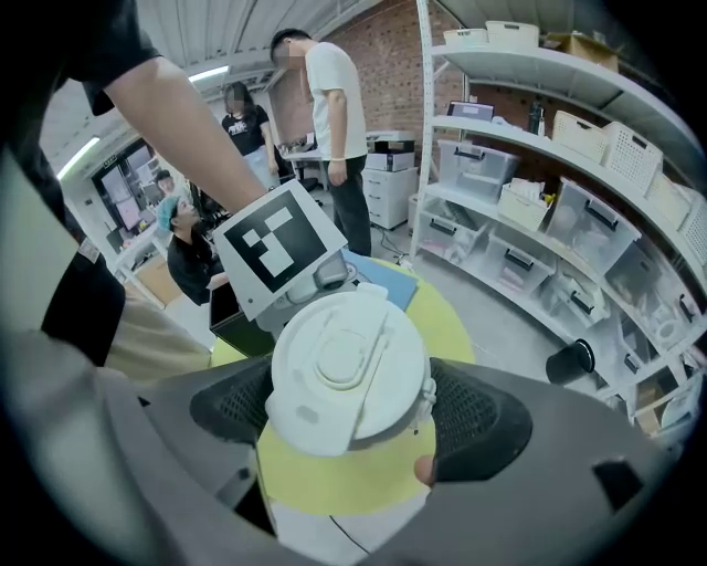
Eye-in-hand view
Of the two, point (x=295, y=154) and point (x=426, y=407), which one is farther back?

point (x=295, y=154)

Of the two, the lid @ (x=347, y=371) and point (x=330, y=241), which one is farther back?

point (x=330, y=241)

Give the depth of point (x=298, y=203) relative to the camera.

109 millimeters

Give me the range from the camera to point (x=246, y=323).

203 millimeters

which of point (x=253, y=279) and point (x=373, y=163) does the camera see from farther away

point (x=373, y=163)

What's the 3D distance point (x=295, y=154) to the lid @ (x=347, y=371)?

3177 millimeters

